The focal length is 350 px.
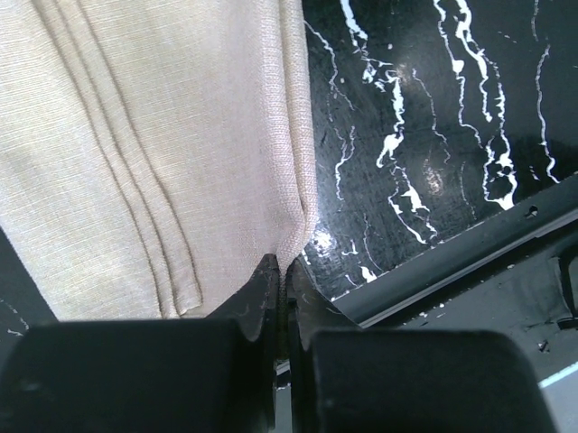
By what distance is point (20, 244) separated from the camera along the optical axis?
0.581 ft

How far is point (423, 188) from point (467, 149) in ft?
0.118

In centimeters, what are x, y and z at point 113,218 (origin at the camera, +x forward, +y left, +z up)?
(17.7, 8.9, 0.1)

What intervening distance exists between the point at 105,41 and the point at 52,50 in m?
0.021

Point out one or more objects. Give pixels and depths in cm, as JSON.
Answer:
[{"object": "napkin", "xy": [163, 135], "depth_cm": 17.2}]

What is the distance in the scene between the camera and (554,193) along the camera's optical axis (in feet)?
0.793

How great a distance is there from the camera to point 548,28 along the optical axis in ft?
0.665

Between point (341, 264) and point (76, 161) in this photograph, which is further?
point (341, 264)

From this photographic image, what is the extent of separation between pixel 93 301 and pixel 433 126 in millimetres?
218

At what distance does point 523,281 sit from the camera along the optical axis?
0.254 meters

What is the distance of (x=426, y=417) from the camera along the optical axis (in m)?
0.030

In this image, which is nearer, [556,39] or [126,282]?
[126,282]

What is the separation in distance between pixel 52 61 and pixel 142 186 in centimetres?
6.4

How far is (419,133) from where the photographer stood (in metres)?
0.208

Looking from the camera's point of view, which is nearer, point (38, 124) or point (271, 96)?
point (271, 96)

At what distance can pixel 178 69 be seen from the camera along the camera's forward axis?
0.167m

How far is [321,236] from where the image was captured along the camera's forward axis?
8.53 inches

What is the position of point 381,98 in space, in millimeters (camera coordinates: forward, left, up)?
(198, -51, 68)
